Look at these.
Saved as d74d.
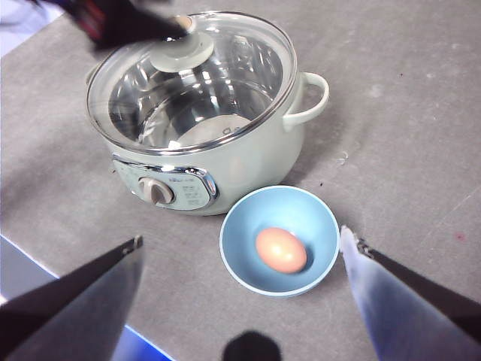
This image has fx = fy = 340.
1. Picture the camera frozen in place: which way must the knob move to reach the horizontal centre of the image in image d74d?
right
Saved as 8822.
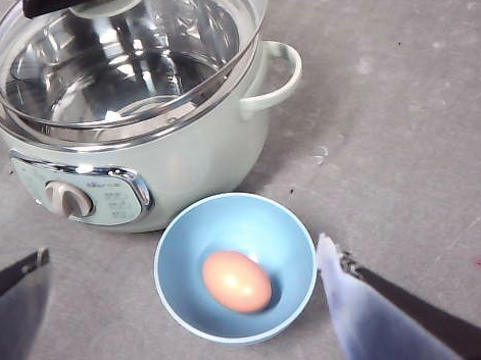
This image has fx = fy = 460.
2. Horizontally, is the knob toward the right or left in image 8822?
left
